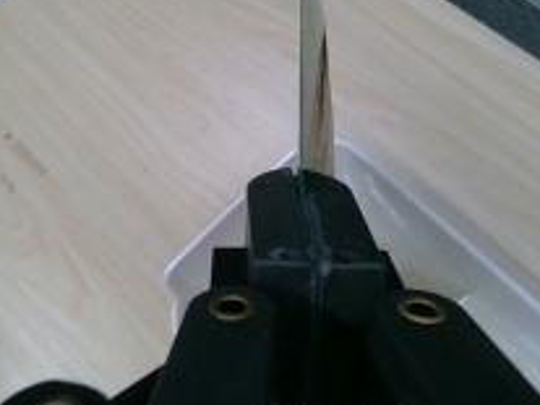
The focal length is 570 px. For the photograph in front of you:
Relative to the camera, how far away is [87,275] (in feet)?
1.28

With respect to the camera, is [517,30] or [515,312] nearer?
[515,312]

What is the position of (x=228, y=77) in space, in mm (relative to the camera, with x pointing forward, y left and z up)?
(432, 33, 97)

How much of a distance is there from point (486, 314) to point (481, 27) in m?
0.22

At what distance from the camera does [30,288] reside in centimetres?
39.1

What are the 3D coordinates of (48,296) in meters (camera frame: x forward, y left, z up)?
(0.389, 0.154, -0.065)

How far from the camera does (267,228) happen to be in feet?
0.30

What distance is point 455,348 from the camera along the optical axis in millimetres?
66

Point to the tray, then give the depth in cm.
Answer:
(520, 317), 30.5 cm

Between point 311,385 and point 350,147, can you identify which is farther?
point 350,147

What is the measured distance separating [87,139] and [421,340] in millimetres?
395

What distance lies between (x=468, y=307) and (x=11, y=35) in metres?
0.41

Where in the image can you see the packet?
[311, 56]

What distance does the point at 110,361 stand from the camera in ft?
1.22

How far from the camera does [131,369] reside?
1.214ft

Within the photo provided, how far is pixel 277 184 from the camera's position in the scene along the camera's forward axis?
122 millimetres

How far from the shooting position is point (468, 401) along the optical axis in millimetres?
58

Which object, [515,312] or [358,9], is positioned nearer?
[515,312]

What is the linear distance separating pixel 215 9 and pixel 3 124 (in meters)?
0.19
